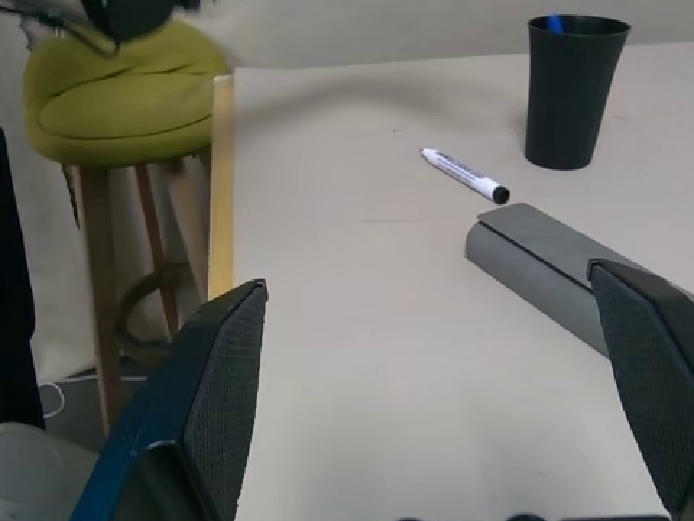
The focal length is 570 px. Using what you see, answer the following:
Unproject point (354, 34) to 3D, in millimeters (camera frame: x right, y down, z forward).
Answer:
(16, -424, 1062)

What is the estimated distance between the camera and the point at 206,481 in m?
0.09

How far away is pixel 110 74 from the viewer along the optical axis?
98.5 centimetres

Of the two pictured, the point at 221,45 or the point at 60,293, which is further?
the point at 60,293

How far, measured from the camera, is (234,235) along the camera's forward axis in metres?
0.43

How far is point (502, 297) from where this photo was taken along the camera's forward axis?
35.2cm

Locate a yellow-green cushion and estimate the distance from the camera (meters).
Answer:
(126, 89), 0.917 meters

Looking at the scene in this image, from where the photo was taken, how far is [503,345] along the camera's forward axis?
0.32 m

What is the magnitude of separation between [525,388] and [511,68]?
605 millimetres

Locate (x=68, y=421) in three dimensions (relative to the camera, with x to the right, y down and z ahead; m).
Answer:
(-0.608, 0.353, 1.280)

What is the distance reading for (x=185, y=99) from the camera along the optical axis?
874 mm

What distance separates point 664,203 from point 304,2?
79.5cm

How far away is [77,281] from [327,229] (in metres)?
1.07

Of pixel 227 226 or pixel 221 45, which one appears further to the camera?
pixel 221 45

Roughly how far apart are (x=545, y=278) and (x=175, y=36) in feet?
2.98

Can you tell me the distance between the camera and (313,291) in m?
0.37

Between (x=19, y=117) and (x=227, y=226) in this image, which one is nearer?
(x=227, y=226)

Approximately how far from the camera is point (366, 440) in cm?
26.6
